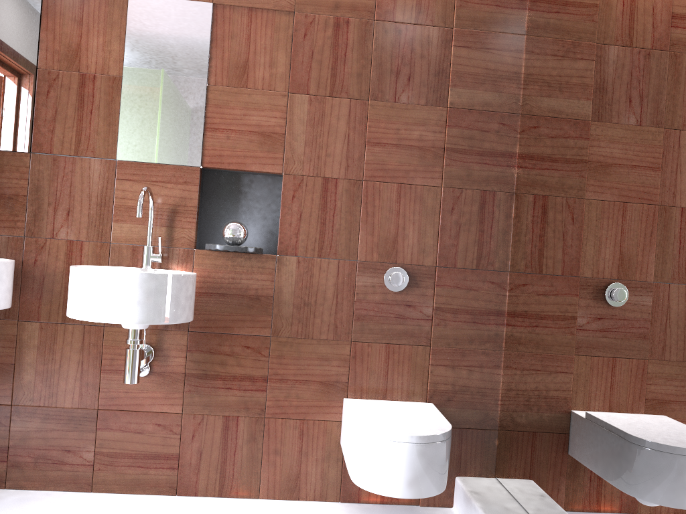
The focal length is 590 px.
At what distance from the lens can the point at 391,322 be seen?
2347mm

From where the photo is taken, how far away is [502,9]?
238 cm

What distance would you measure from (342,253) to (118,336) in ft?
3.00

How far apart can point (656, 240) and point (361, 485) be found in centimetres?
113

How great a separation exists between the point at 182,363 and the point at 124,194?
2.25 ft

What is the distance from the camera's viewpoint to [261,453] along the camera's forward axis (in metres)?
2.31

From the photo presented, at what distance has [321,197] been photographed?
2.33 m

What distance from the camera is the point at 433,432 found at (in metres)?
1.85

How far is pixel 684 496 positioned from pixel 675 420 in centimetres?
16

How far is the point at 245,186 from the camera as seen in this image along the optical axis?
2.42m

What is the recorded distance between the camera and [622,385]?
5.00ft

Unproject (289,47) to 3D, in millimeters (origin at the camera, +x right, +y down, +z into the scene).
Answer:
(-208, -818, 2322)

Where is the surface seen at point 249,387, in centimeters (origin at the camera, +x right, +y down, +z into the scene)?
(-36, 51, 231)

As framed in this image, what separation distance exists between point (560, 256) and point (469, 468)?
0.97 m

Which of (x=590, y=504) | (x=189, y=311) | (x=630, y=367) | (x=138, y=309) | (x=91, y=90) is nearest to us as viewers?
(x=630, y=367)

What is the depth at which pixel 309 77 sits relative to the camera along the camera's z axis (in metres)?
2.33

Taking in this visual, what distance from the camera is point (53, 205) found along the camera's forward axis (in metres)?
2.25

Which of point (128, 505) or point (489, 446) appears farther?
point (489, 446)

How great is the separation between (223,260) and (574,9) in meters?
1.52

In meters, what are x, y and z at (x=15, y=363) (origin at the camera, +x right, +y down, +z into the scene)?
(-1.23, 0.40, 2.23)

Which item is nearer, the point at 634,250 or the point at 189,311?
the point at 634,250

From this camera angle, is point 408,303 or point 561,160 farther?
point 408,303

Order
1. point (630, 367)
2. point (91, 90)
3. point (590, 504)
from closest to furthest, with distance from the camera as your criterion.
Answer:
point (630, 367) → point (590, 504) → point (91, 90)
